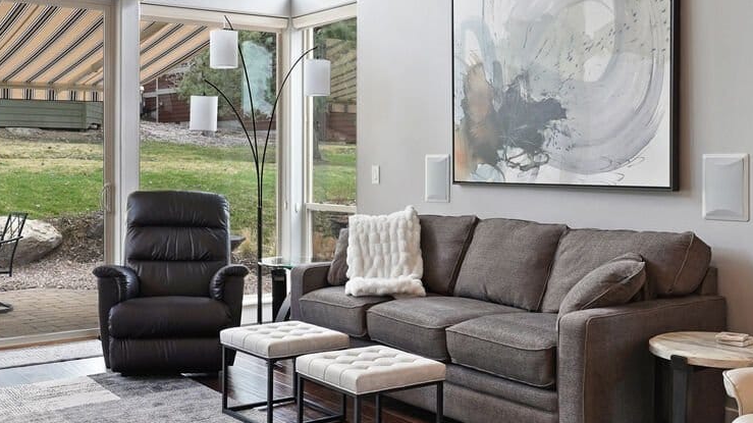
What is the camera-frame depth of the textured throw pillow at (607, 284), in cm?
373.8
